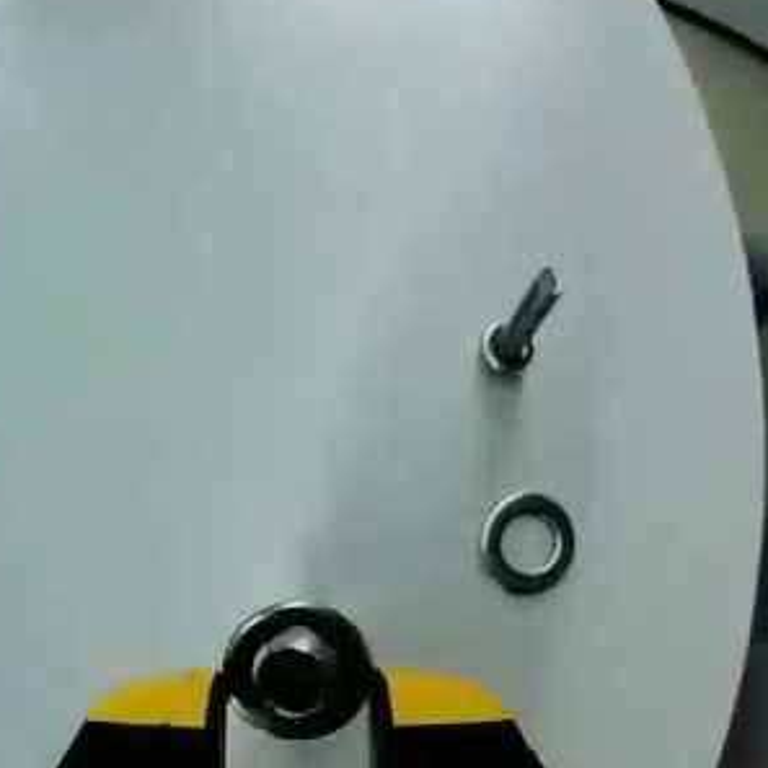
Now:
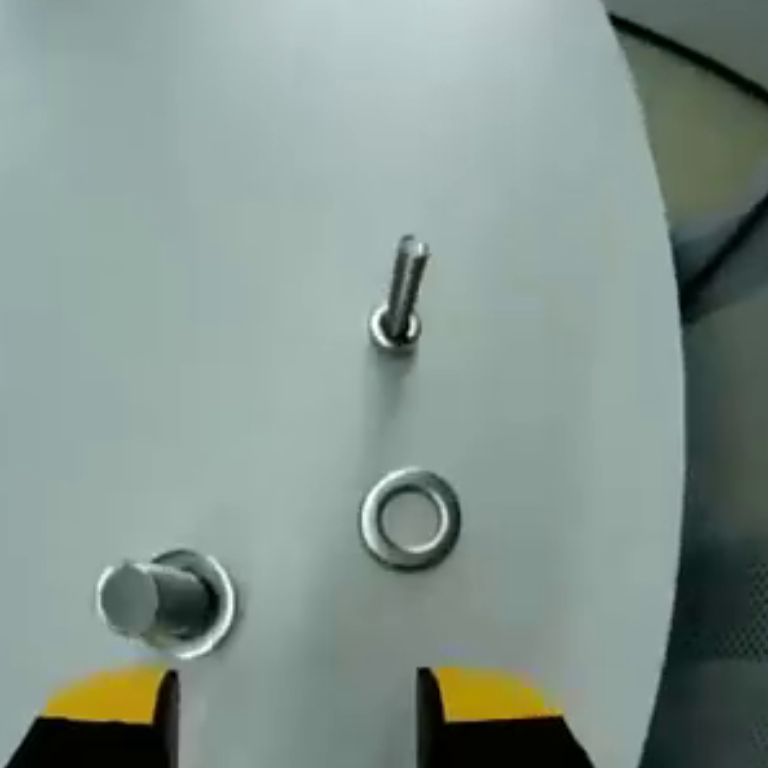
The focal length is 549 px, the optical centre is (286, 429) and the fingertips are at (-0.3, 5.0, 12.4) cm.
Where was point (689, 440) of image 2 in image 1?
[766, 448]
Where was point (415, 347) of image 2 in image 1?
[524, 372]
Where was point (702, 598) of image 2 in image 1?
out of view
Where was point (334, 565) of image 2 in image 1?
[449, 582]
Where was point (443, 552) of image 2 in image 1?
[558, 573]
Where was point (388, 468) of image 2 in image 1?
[504, 491]
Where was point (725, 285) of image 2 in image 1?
out of view
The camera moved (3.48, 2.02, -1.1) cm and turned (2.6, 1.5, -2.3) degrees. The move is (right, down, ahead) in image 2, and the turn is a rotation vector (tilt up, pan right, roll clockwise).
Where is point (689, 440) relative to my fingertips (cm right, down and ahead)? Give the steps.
In image 1: (766, 448)
Lens distortion: too large to triangulate
Estimated depth ~ 19.8 cm
Right of the camera ~ 18.1 cm
Down from the camera ~ 0.5 cm
Offset = (right, down, depth) - fingertips = (18.1, 0.5, 19.8) - (-0.3, 5.0, 12.4) = (18.4, -4.5, 7.4) cm
Would closing now pinch that exact spot? no
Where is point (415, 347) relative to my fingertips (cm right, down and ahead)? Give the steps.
In image 1: (524, 372)
Lens distortion: too large to triangulate
Estimated depth ~ 21.1 cm
Right of the camera ~ 5.1 cm
Down from the camera ~ -3.2 cm
Offset = (right, down, depth) - fingertips = (5.1, -3.2, 21.1) - (-0.3, 5.0, 12.4) = (5.4, -8.2, 8.7) cm
Would closing now pinch that exact spot? no
